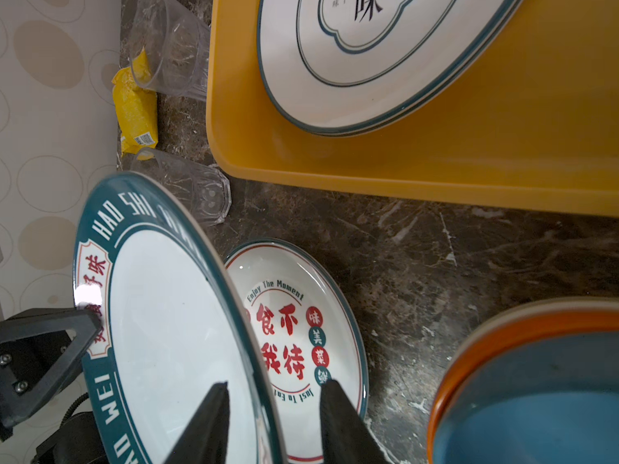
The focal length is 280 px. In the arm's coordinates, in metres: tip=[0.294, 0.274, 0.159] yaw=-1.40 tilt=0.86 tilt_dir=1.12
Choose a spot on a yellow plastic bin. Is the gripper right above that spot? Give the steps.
Yellow plastic bin: pixel (545, 131)
Going straight down, the gripper lands at: (410, 310)
Offset right in the image: about 0.071 m
Offset up in the image: about 0.104 m
Image right, in the arm's axes = (cos(yaw), sin(yaw)) = (cos(-1.40), sin(-1.40)) = (0.170, -0.985)
Image up, in the arm's axes = (-sin(yaw), cos(yaw)) = (0.985, 0.170)
Move = offset right * image right + offset up * image up = 0.071 * (0.170, -0.985) + 0.104 * (0.985, 0.170) = (0.115, -0.052) m
Goal = tip + move = (0.294, 0.274) + (0.115, -0.052) = (0.409, 0.222) m
Length of the move = sqrt(0.115^2 + (-0.052)^2) = 0.126 m
Lined up (within 0.02 m)? 0.126 >= 0.02, so no
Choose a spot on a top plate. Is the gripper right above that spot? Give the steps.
Top plate: pixel (359, 56)
Going straight down, the gripper lands at: (410, 310)
Offset right in the image: about -0.029 m
Offset up in the image: about 0.174 m
Image right, in the arm's axes = (cos(yaw), sin(yaw)) = (cos(-1.40), sin(-1.40)) = (0.170, -0.985)
Image up, in the arm's axes = (-sin(yaw), cos(yaw)) = (0.985, 0.170)
Move = offset right * image right + offset up * image up = -0.029 * (0.170, -0.985) + 0.174 * (0.985, 0.170) = (0.166, 0.058) m
Goal = tip + move = (0.294, 0.274) + (0.166, 0.058) = (0.460, 0.332) m
Length of the move = sqrt(0.166^2 + 0.058^2) = 0.176 m
Lined up (within 0.02 m)? 0.176 >= 0.02, so no
